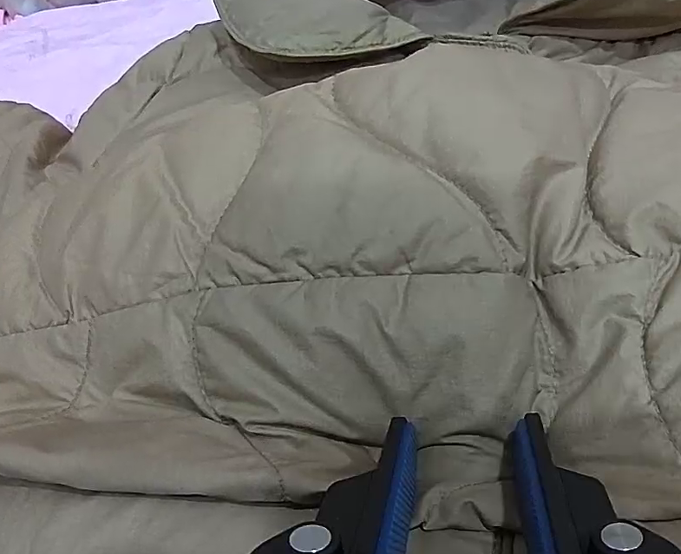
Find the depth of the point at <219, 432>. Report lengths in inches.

4.7 in.

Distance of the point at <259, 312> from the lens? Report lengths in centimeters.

13.1 cm.

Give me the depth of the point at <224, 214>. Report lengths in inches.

5.8 in.

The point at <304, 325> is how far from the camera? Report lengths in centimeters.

12.6 cm.

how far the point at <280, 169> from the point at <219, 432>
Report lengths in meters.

0.071 m.

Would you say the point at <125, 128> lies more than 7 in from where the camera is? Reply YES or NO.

YES.

